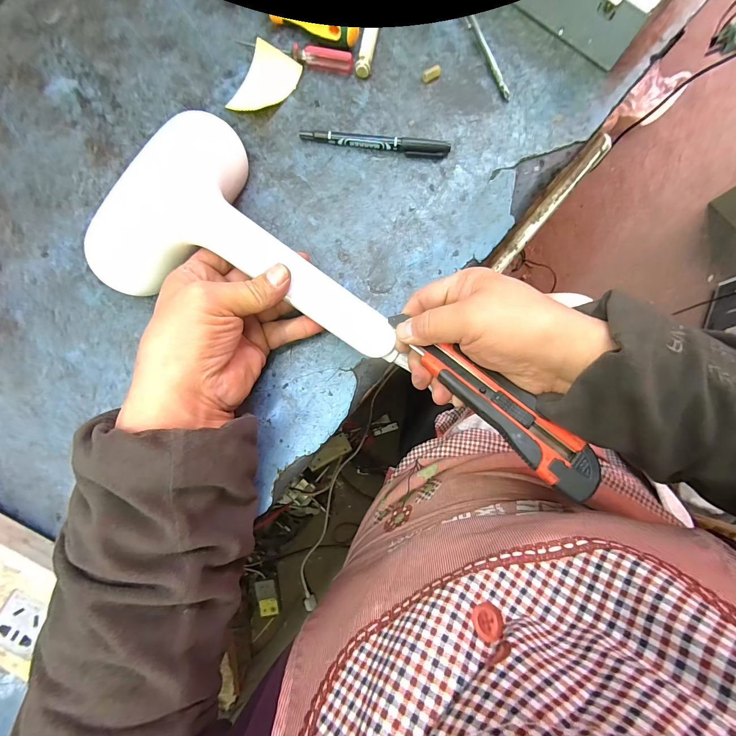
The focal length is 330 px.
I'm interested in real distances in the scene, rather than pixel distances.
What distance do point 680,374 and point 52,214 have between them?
498 millimetres

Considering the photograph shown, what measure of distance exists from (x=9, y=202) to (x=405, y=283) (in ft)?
1.211

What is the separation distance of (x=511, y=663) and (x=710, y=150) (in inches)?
72.09

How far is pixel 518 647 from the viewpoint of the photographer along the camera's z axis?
5.77 inches

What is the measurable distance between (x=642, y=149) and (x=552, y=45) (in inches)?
50.20

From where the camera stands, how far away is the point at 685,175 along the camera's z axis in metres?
1.184

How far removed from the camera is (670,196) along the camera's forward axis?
1170mm

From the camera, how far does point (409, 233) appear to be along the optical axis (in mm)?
305

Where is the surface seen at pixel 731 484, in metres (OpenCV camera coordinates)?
(0.215, 0.069, 0.197)

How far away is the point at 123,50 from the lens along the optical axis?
0.321m

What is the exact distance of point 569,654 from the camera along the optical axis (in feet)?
0.480

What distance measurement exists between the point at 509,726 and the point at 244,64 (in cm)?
49.1

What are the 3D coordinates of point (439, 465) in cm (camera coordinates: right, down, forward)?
(7.9, 10.7, 36.7)

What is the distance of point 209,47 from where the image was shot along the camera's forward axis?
1.053 ft

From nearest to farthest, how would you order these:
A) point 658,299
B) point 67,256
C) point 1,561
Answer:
point 1,561
point 67,256
point 658,299

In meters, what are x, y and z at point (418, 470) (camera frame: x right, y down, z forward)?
(0.057, 0.116, 0.378)

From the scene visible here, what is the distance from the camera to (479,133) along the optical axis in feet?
1.032

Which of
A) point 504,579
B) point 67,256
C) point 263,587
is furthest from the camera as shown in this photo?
point 263,587

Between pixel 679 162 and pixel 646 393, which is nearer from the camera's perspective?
pixel 646 393

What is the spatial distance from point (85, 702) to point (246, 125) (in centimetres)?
43.1

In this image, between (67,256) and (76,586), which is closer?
(76,586)

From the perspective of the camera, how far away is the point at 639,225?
3.804 feet

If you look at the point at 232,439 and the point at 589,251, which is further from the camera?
the point at 589,251
